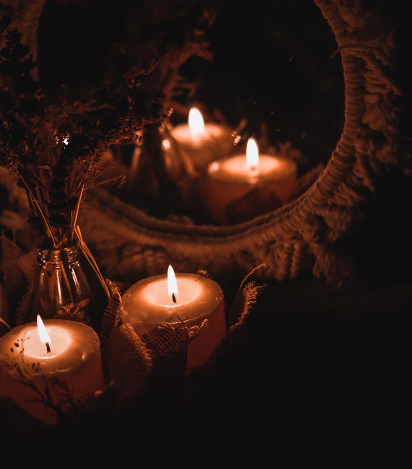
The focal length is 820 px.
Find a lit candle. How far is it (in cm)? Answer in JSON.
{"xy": [178, 308], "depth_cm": 60.8}
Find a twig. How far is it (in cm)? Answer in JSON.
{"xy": [91, 260], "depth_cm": 68.6}
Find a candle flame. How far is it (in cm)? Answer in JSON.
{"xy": [43, 332], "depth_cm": 57.6}
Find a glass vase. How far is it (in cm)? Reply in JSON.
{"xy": [65, 287], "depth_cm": 63.8}
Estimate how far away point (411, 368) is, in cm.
61.0
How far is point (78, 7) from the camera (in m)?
0.73
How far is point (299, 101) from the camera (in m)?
0.70
